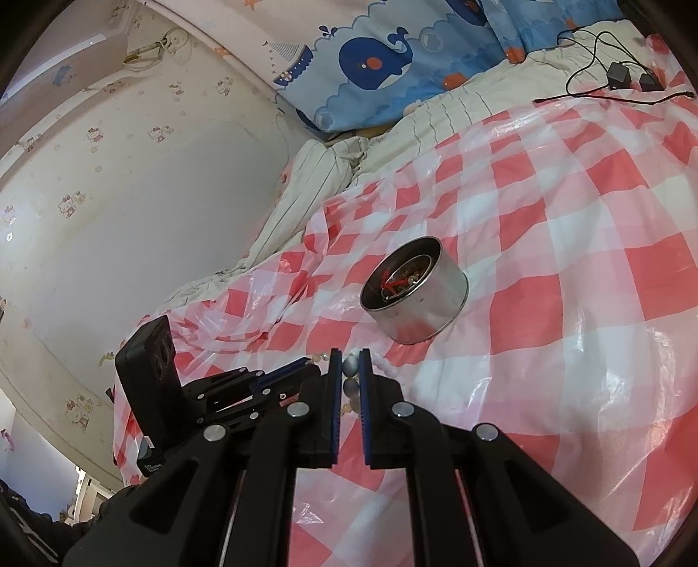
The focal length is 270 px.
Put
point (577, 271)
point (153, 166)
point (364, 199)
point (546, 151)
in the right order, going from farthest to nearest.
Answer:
1. point (153, 166)
2. point (364, 199)
3. point (546, 151)
4. point (577, 271)

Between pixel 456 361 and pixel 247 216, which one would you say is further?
pixel 247 216

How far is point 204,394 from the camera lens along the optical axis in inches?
8.14

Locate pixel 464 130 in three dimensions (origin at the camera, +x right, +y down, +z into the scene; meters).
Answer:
(0.216, -0.306, 0.408)

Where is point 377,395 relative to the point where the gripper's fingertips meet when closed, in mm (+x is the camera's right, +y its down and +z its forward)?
(8, -2, -45)

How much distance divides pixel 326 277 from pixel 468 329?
0.977 ft

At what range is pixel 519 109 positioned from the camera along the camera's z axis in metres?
0.330

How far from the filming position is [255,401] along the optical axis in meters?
0.187

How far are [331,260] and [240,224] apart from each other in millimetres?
768

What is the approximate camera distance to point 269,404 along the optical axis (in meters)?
0.188

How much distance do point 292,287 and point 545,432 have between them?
1.431ft

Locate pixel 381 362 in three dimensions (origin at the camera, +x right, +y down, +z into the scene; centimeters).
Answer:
(2.9, 6.5, 24.2)

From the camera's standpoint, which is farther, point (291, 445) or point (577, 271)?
point (577, 271)

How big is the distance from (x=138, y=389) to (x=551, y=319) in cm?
26.4

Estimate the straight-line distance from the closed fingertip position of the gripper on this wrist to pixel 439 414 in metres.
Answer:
0.079

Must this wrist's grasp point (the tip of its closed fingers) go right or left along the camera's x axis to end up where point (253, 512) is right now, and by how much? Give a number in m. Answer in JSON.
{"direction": "left", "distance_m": 0.020}

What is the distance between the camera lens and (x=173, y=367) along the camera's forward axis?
18.4cm

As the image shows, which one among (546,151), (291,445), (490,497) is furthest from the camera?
(546,151)

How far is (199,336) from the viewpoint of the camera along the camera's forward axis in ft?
1.791

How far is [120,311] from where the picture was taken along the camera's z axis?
0.729m

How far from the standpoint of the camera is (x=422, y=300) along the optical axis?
0.210 metres

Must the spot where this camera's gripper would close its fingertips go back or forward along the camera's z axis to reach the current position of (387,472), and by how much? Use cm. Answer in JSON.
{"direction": "forward", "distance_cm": 2.4}

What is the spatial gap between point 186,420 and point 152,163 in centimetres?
117.7

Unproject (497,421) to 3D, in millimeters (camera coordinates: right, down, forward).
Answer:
(85, 75, 126)

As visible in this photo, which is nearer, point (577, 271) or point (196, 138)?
point (577, 271)

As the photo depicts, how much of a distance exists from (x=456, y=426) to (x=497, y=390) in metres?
0.034

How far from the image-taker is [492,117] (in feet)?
1.202
